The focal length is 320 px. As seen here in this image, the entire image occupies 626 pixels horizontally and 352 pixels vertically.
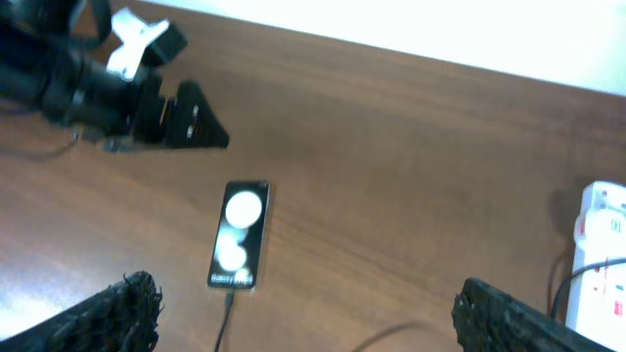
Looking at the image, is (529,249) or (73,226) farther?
(73,226)

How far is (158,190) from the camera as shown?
53.6 cm

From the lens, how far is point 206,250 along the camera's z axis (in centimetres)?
47.3

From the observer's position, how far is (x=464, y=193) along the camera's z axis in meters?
0.46

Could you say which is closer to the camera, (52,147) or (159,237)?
(159,237)

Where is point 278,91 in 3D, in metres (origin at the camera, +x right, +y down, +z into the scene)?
(-0.061, -0.161, 0.611)

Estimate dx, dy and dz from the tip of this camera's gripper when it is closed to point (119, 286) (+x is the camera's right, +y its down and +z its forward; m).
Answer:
(-0.049, -0.006, -0.014)

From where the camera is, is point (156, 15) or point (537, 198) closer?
point (537, 198)

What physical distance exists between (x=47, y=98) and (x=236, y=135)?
1.120ft

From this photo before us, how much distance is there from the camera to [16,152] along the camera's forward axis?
62.7 centimetres

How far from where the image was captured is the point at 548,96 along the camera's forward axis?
525 mm

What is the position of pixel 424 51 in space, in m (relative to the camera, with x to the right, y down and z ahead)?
(0.213, -0.229, 0.586)

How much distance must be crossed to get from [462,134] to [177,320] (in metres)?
0.51

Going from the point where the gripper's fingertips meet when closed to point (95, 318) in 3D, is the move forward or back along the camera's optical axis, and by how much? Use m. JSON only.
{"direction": "back", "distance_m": 0.026}

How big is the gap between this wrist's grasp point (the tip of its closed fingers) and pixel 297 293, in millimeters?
354

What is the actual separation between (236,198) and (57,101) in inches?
11.33

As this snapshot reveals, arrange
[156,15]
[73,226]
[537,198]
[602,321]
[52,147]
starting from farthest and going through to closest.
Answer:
[156,15], [52,147], [73,226], [537,198], [602,321]

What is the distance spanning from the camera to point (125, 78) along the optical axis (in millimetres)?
284

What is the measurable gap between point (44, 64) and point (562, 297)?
0.57 metres

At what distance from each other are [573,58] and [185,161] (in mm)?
648

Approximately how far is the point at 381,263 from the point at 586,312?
228 mm

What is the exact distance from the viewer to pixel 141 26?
30.8 centimetres

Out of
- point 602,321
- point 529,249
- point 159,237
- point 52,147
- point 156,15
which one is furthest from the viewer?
point 156,15

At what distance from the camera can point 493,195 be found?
0.46 metres

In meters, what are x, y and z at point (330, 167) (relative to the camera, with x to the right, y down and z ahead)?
(0.032, -0.012, 0.514)

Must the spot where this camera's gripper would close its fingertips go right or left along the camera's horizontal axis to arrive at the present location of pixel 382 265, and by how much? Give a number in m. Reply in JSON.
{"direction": "right", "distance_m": 0.099}

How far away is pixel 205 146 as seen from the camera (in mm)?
318
